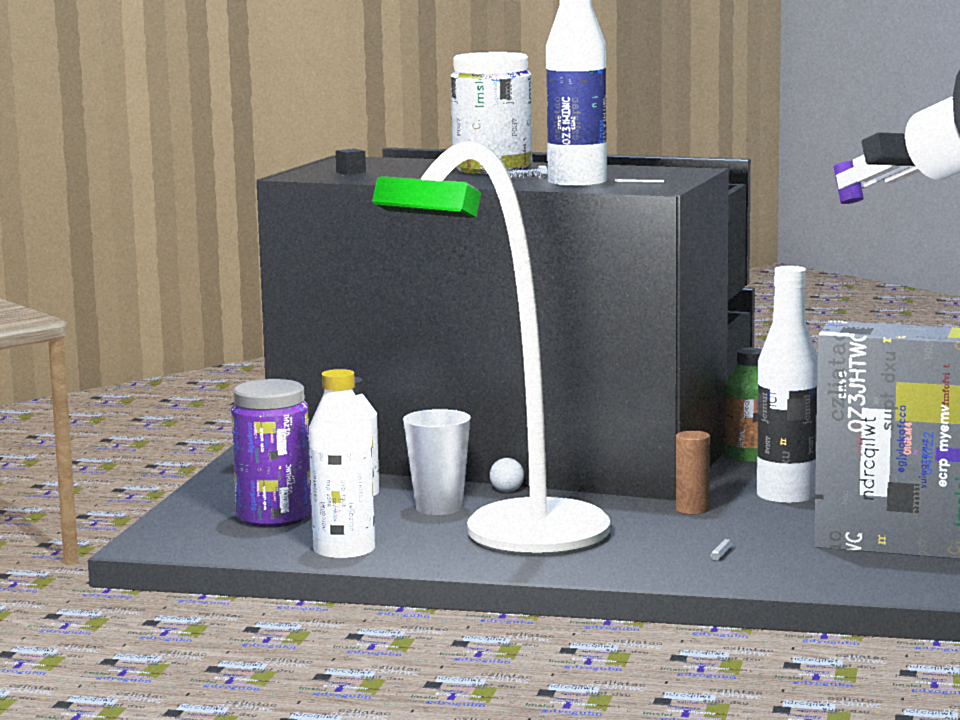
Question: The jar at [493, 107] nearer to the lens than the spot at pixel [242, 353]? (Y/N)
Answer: Y

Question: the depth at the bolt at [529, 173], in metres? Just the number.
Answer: 2.15

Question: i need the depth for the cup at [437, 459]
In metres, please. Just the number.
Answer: 2.04

